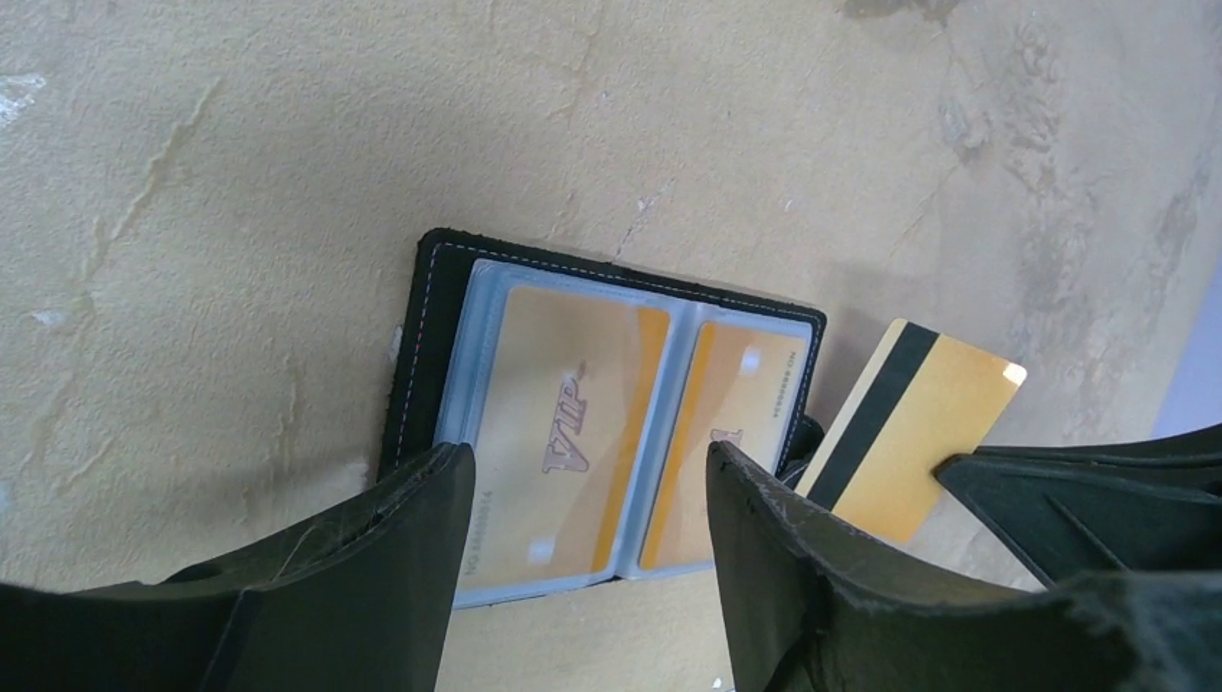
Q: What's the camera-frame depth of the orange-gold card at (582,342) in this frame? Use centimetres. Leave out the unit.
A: 17.1
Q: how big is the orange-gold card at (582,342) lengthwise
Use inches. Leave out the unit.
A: 3.4
